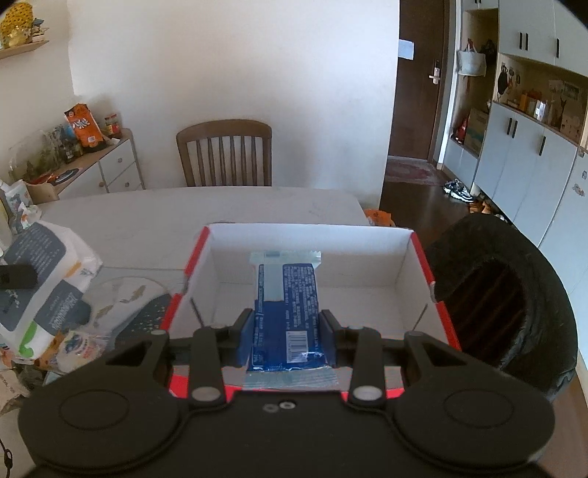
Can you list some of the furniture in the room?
Table, chair, cabinets, wall shelf
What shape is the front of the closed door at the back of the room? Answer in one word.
Rectangular
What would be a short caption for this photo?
Gripper holding a packet near a box
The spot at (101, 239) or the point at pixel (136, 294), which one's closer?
point at pixel (136, 294)
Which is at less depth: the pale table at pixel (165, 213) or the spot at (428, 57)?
pale table at pixel (165, 213)
